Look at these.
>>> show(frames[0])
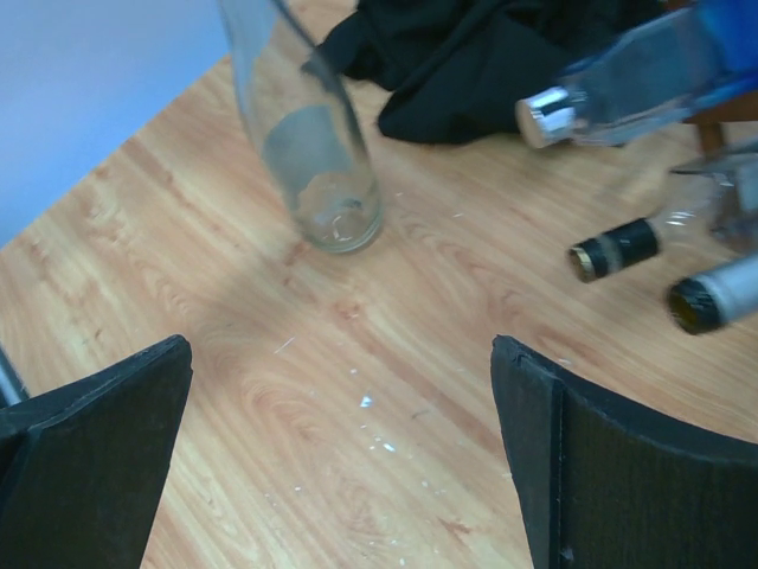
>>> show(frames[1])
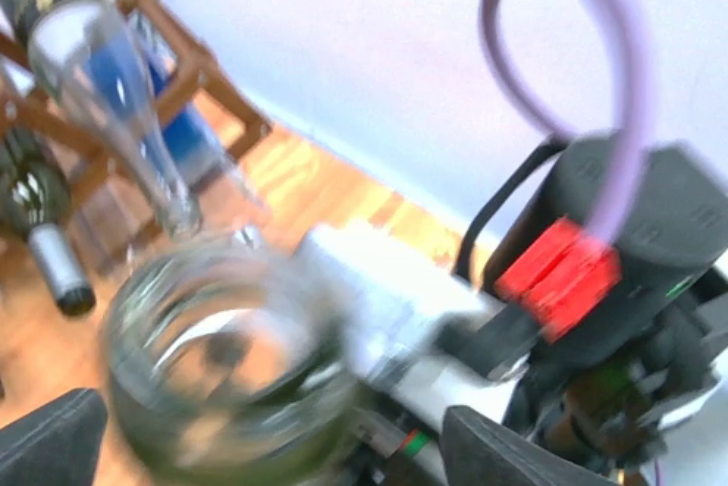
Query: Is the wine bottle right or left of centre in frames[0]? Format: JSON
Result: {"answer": "right"}
